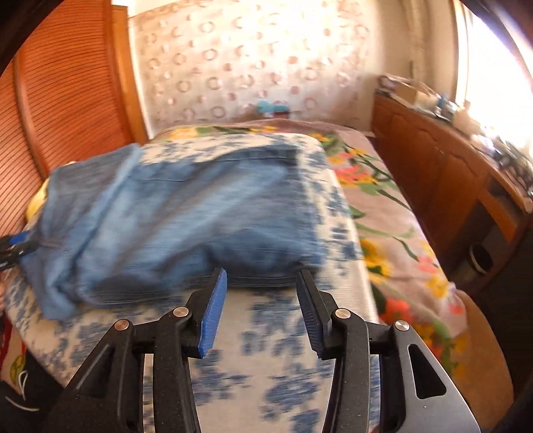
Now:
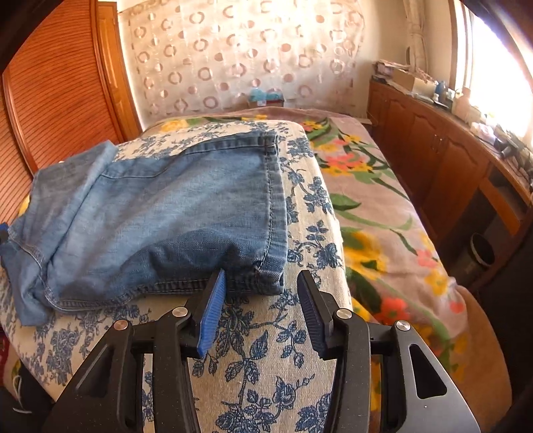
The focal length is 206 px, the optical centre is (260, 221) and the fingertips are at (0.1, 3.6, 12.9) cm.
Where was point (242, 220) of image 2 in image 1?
[276, 222]
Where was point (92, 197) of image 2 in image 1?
[122, 196]
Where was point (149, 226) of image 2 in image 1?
[190, 225]
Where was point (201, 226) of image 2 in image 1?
[241, 226]
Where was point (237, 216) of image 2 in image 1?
[271, 218]
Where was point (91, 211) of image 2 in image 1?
[122, 210]
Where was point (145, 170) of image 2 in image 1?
[175, 174]
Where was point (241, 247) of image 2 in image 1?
[283, 245]
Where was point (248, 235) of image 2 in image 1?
[284, 235]
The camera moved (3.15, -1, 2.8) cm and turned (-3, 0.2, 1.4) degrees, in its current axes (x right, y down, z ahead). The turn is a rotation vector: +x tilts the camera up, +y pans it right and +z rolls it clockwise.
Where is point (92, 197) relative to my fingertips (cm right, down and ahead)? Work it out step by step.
Match in image 1: (122, 196)
Lens distortion: too large to triangulate
Depth ~ 20.3 cm
Right of the camera ~ -22.1 cm
Down from the camera ~ -3.2 cm
From the fingertips = (right, down, depth) - fingertips = (-22.1, -3.2, 20.3) - (0.1, 3.6, 12.9) = (-22.2, -6.8, 7.4) cm
Would closing now pinch that exact spot? no
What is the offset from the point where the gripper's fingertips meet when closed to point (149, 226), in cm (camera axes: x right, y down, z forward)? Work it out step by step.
Match in image 1: (190, 225)
Lens distortion: too large to triangulate
Depth ~ 16.8 cm
Right of the camera ~ -10.2 cm
Down from the camera ~ 0.5 cm
From the fingertips = (right, down, depth) - fingertips = (-10.2, 0.5, 16.8) - (0.1, 3.6, 12.9) = (-10.3, -3.1, 3.9) cm
Would closing now pinch that exact spot? no
